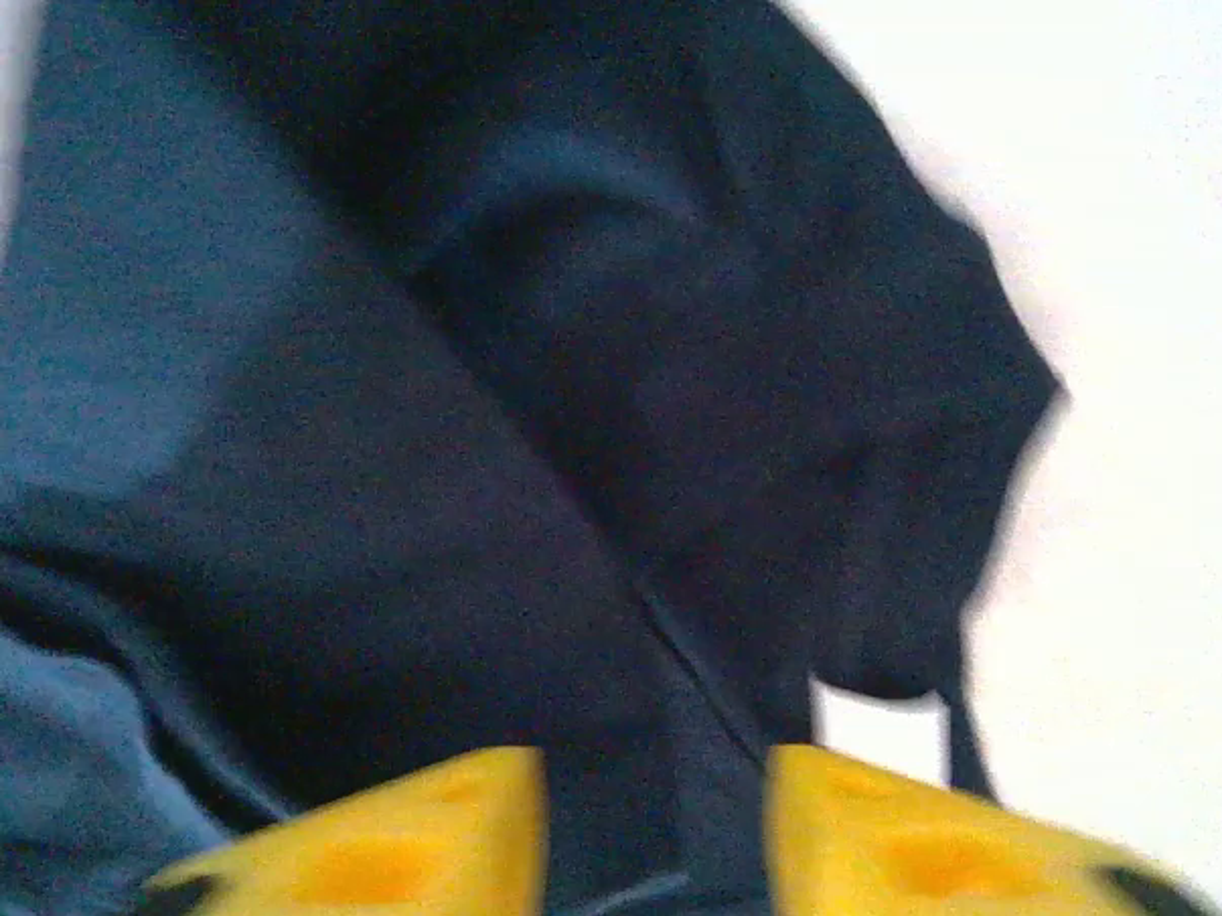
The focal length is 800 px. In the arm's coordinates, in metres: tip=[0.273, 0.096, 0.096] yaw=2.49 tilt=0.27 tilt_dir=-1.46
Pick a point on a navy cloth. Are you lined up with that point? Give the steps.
Navy cloth: at (497, 373)
Where the gripper would land: (718, 560)
Error right in the picture ≈ -0.044 m
Error up in the picture ≈ 0.039 m
Picture right, in the arm's axes = (cos(yaw), sin(yaw)) = (cos(2.49), sin(2.49)) = (-0.795, 0.606)
Picture up, in the arm's axes = (-sin(yaw), cos(yaw)) = (-0.606, -0.795)
Move = error right × picture right + error up × picture up = -0.044 × (-0.795, 0.606) + 0.039 × (-0.606, -0.795) = (0.011, -0.058) m
Target = tip + move = (0.273, 0.096) + (0.011, -0.058) = (0.284, 0.038) m
Distance to move = √(0.011² + (-0.058)²) = 0.059 m
Lined up (within 0.02 m)? 0.059 ≥ 0.02, so no
